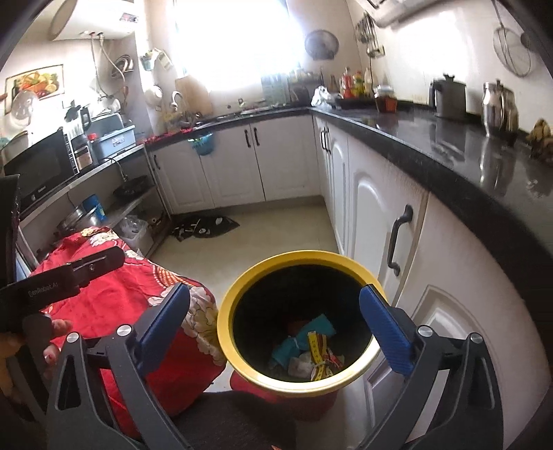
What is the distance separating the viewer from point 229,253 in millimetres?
1297

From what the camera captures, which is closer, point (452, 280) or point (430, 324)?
point (452, 280)

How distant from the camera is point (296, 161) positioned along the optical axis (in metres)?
1.391

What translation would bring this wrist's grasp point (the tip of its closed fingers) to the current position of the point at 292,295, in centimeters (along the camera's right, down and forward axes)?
(3.8, 10.9, 31.1)

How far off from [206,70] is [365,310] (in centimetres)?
218.3

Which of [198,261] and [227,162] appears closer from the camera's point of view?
[198,261]

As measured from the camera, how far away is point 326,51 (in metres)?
1.316

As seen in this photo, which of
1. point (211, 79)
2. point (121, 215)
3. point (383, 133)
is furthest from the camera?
point (211, 79)

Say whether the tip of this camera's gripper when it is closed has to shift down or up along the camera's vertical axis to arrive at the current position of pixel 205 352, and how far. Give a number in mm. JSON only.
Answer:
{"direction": "down", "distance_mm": 151}

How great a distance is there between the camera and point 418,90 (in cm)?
75.2

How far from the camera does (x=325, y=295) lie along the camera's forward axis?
42.2 cm

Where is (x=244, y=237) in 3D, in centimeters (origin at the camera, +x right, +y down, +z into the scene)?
(-20.3, 6.5, 142.0)

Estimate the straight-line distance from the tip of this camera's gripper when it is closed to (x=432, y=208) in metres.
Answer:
0.193

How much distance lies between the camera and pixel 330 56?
133.6 cm

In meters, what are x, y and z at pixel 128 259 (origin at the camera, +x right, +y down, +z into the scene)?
(-0.342, 0.073, 0.404)

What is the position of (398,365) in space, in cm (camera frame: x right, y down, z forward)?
(4.9, 5.5, 6.0)

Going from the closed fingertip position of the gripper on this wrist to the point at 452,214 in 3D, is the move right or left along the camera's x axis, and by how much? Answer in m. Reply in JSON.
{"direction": "right", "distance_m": 0.169}

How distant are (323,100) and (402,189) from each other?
1212 mm

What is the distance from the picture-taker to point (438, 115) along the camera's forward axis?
501 millimetres

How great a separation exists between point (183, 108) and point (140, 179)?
29.15 inches

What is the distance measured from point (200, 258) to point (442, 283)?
1.308m

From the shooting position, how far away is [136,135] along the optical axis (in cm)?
131.2

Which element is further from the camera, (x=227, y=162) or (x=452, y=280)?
(x=227, y=162)

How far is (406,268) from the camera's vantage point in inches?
10.51

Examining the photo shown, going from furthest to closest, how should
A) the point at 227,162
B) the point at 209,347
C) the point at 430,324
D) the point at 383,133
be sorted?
the point at 227,162 > the point at 209,347 > the point at 383,133 > the point at 430,324

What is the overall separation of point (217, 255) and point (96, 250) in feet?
2.876

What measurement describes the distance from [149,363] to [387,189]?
0.371 metres
